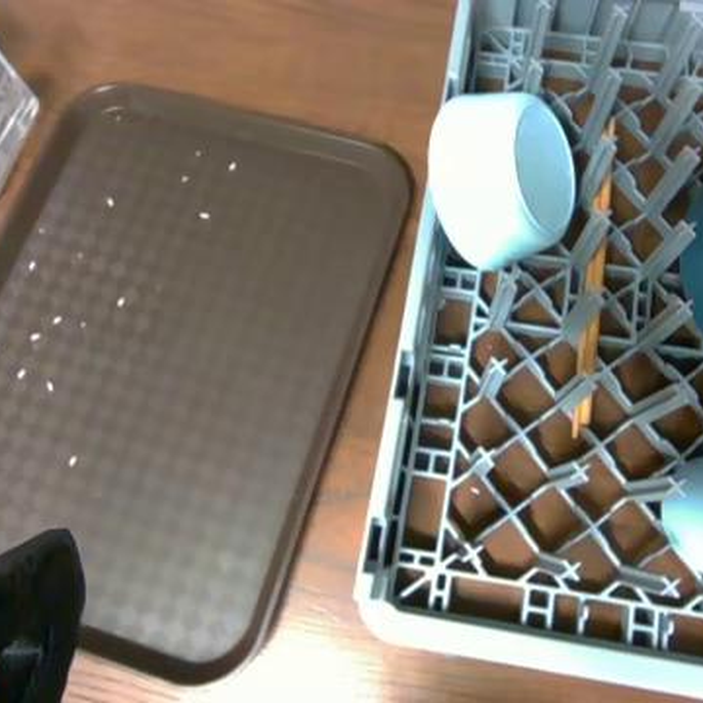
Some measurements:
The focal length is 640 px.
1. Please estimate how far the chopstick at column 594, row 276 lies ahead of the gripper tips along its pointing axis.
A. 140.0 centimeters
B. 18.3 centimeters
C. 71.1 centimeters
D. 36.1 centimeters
D
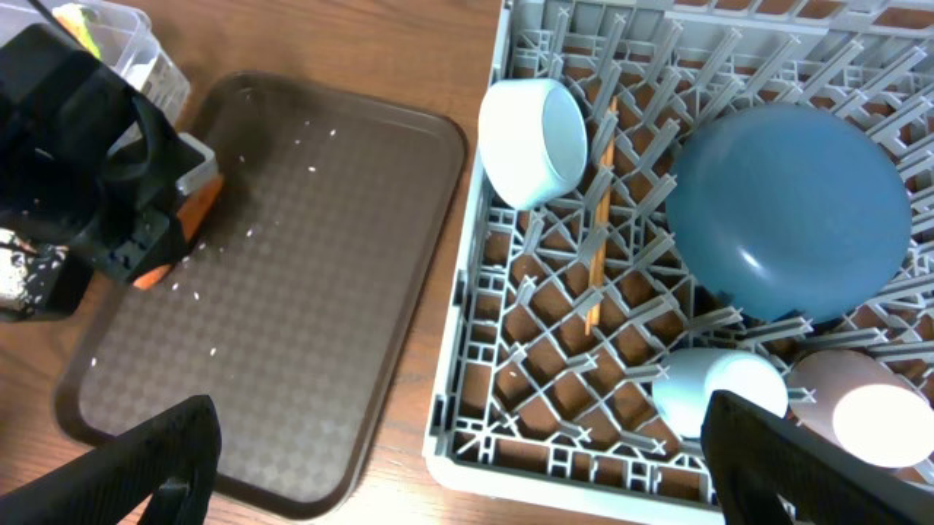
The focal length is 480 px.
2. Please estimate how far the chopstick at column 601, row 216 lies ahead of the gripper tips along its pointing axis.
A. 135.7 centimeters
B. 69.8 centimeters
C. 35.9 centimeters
C
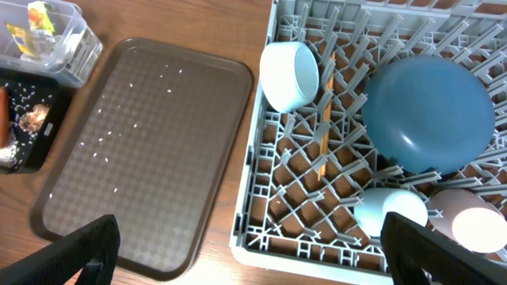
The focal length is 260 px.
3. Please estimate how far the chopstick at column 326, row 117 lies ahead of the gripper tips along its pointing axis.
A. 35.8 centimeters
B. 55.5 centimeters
A
